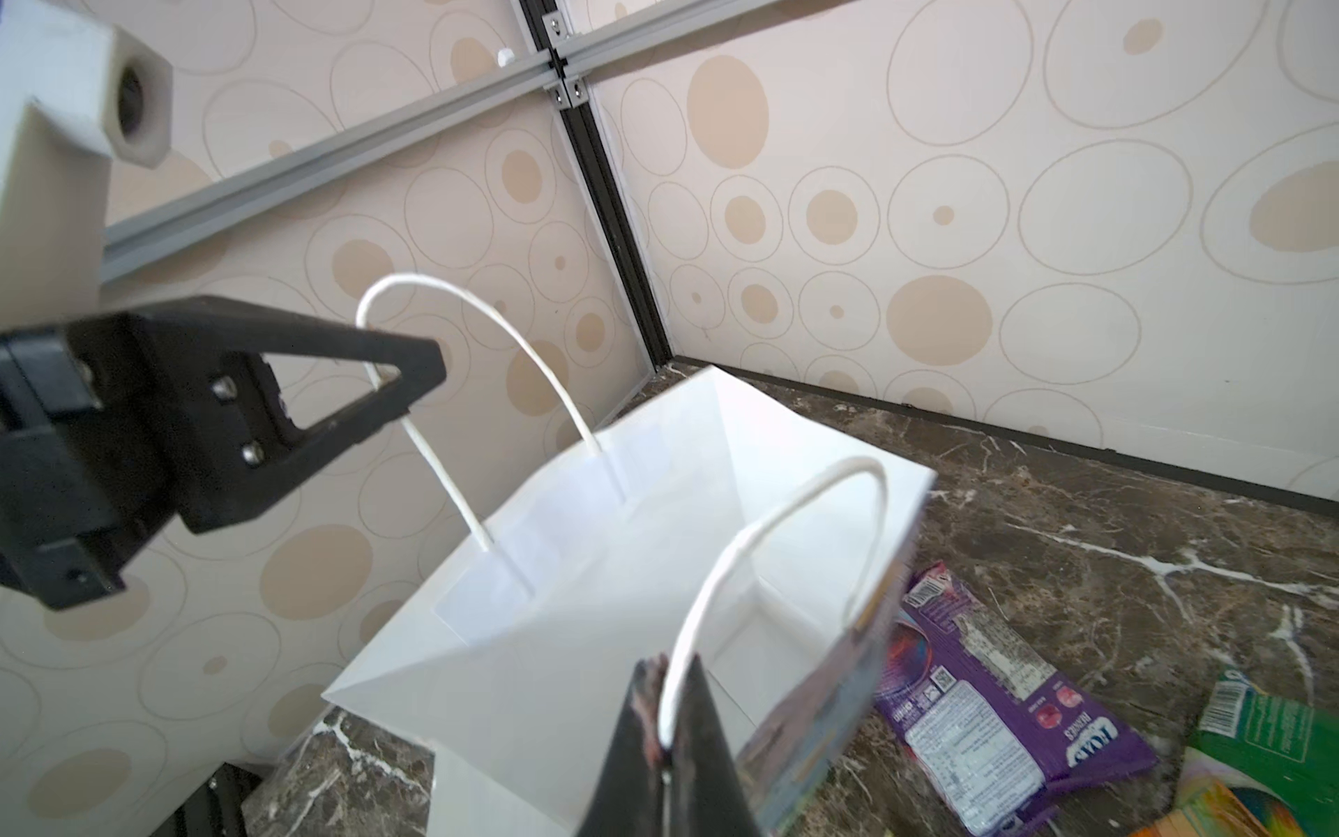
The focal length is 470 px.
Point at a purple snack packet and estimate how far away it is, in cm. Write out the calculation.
Pixel: (1011, 739)
Edges: (935, 785), (1044, 660)
Size in the image = sqrt((1044 - 935)**2 + (785 - 660)**2) = 166 px
Physical size ~ 11.3 cm
Depth = focal length * physical size / size in the image = 470 * 11.3 / 166 = 32.0 cm
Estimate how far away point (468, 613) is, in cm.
20.2
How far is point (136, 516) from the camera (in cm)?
13.4
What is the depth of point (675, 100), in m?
0.544
